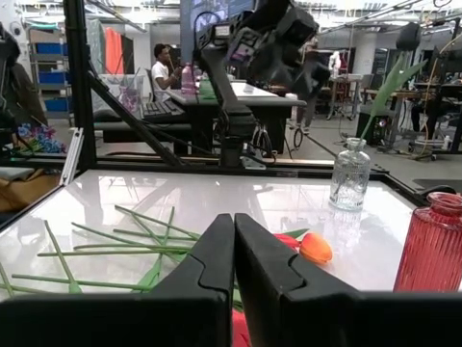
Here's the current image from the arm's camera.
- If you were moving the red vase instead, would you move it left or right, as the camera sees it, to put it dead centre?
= left
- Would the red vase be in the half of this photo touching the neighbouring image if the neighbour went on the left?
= no
